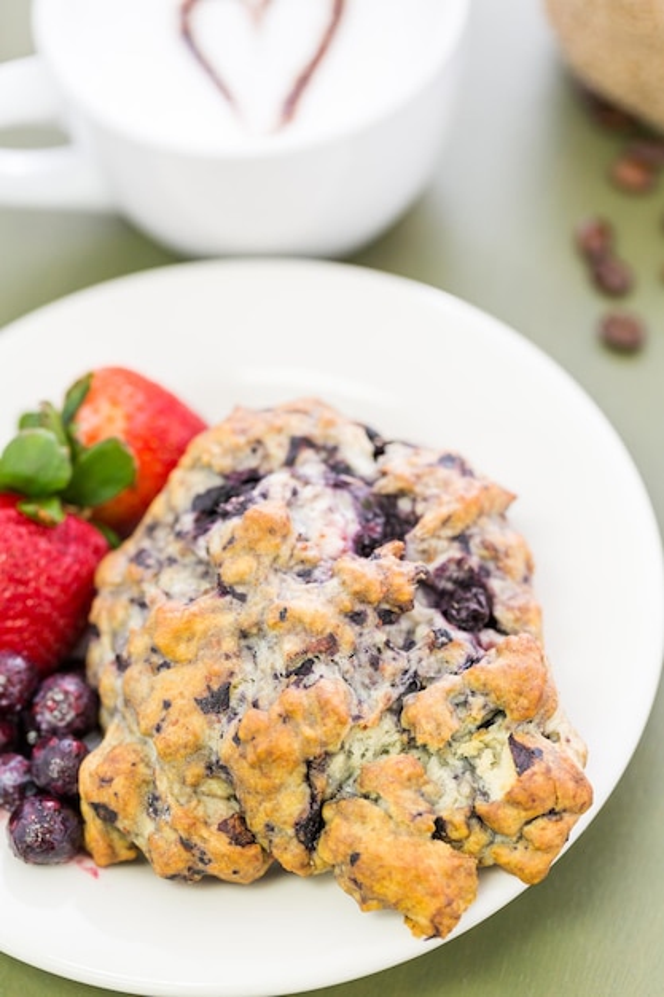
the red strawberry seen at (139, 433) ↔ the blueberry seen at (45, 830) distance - 3.2 in
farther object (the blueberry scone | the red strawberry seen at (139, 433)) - The red strawberry
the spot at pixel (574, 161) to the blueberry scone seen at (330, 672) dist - 7.5 in
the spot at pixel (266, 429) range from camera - 14.5 in
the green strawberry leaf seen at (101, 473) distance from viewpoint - 14.8 in
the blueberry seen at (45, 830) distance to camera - 13.5 in
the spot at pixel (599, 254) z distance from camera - 17.9 in
